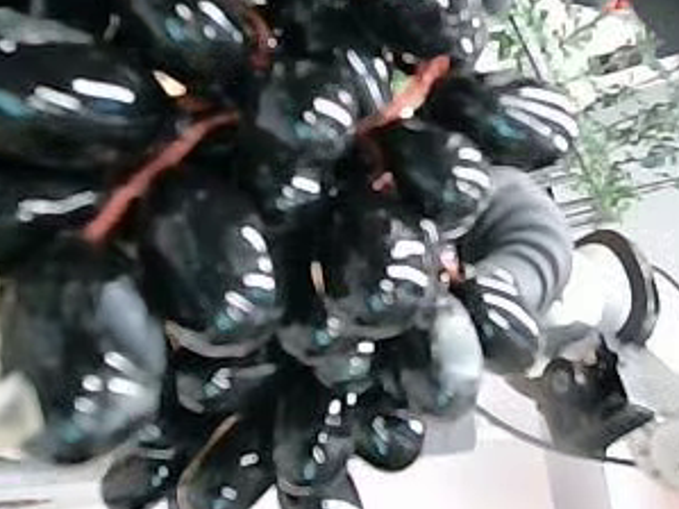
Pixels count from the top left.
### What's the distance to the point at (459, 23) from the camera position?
It's roughly 12.7cm from the lens.

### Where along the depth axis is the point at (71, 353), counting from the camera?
I'd estimate 11.5cm.

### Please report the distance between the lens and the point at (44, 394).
The point at (44, 394) sits about 11.4cm away.

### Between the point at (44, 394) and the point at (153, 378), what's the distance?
They're about 1.5cm apart.

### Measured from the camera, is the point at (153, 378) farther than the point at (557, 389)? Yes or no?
No.

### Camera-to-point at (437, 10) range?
About 12.4cm.

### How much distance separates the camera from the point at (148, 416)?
Around 11.9cm.

